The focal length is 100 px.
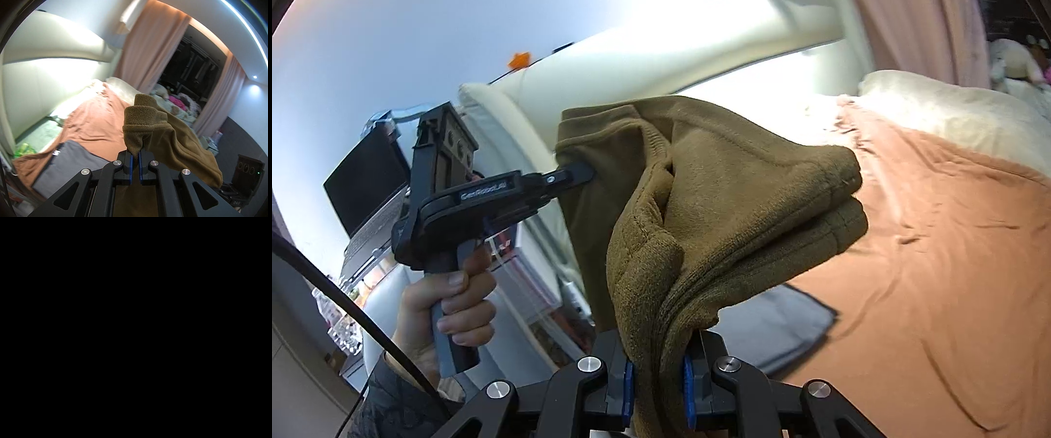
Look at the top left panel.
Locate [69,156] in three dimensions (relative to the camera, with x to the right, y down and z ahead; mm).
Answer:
(-301, 193, 378)

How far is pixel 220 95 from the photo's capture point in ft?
4.593

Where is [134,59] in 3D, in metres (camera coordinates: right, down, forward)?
(-0.001, -0.866, 1.452)

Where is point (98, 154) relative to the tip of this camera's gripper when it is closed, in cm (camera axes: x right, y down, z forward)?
(-20.5, 19.5, 40.8)

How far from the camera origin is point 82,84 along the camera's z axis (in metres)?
0.801

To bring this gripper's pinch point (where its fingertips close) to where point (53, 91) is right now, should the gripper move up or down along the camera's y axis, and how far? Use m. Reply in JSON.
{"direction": "up", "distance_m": 0.180}

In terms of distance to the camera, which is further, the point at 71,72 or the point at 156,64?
the point at 156,64

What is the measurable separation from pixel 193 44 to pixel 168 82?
1.116m

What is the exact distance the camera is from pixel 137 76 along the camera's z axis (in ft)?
5.150

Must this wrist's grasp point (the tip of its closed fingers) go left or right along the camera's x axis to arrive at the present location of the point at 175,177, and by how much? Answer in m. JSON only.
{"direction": "right", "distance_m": 0.031}

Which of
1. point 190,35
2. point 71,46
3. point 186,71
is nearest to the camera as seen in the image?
point 71,46

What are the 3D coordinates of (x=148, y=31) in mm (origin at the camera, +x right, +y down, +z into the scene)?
(211, -1294, 1196)

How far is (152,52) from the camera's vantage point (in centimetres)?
134.9

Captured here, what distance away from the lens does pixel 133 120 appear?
10.2 cm

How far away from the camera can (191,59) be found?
6.689ft

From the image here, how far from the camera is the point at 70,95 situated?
0.672m

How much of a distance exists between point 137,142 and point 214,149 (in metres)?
2.176

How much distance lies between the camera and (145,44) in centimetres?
131.5

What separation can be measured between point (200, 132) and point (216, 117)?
472mm

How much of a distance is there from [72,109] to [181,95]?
1946mm

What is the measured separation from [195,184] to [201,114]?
2.029 m

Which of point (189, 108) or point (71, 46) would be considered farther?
point (189, 108)

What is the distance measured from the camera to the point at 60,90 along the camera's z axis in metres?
0.535

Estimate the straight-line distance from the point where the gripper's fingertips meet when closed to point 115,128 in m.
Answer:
0.671

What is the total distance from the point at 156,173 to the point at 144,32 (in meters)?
1.761

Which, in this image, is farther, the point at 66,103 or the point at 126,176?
the point at 66,103

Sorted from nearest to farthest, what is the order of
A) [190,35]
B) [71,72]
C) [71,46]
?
[71,46], [71,72], [190,35]
